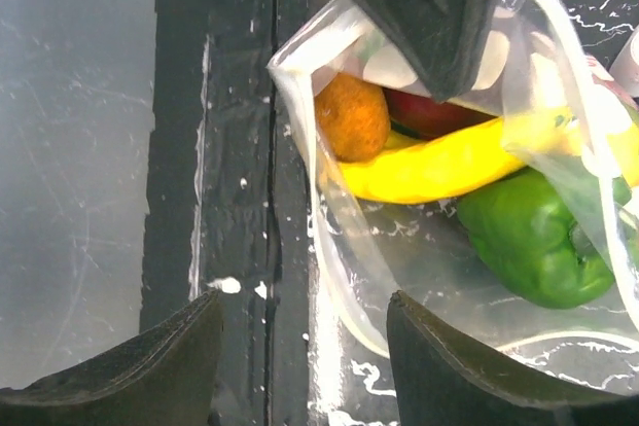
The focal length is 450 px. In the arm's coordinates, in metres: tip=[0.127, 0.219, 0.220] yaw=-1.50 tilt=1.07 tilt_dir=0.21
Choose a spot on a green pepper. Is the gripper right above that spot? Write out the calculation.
Green pepper: at (537, 252)
Where the gripper would land: (338, 306)
Gap right in the image: about 0.094 m
Gap up in the image: about 0.024 m
Image right, in the arm's axes = (cos(yaw), sin(yaw)) = (cos(-1.50), sin(-1.50)) = (0.071, -0.997)
Image up, in the arm's axes = (-sin(yaw), cos(yaw)) = (0.997, 0.071)
Move = gap right * image right + gap up * image up = 0.094 * (0.071, -0.997) + 0.024 * (0.997, 0.071) = (0.031, -0.092) m
Goal = tip + move = (0.127, 0.219) + (0.031, -0.092) = (0.158, 0.127) m
Length of the move = sqrt(0.031^2 + (-0.092)^2) = 0.097 m
Lined up (within 0.02 m)? 0.097 >= 0.02, so no
